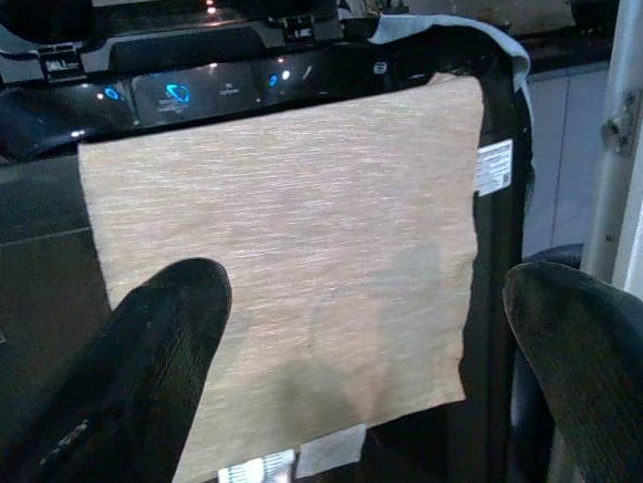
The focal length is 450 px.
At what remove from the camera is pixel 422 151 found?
1.099 feet

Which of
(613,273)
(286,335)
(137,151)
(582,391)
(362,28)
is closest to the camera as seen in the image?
(582,391)

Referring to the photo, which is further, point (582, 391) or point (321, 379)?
point (321, 379)

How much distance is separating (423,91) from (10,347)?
334 millimetres

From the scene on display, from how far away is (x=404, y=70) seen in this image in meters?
0.50

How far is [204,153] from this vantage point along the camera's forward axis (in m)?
0.29

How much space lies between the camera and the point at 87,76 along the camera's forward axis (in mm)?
576

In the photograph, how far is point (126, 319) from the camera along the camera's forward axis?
0.07 meters

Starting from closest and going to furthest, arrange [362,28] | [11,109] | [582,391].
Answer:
[582,391] → [11,109] → [362,28]

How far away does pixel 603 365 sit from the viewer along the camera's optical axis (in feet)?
0.22

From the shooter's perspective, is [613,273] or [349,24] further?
[349,24]

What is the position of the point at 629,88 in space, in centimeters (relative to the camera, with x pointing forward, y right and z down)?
(36.7, 26.0, -13.0)

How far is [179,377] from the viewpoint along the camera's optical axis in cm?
7.5

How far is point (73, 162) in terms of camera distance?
27.1cm

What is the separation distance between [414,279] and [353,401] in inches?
4.70

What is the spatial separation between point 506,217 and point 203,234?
288mm

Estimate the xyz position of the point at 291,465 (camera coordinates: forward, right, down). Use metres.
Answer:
(0.391, -0.026, 0.194)

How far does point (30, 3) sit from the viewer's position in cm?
51.2

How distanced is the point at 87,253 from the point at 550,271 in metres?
0.28

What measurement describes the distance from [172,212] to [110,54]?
0.40 metres

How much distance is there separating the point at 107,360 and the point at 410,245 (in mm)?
307

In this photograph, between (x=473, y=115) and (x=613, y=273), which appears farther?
(x=613, y=273)

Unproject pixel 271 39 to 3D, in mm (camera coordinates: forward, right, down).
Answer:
(628, -70, -285)
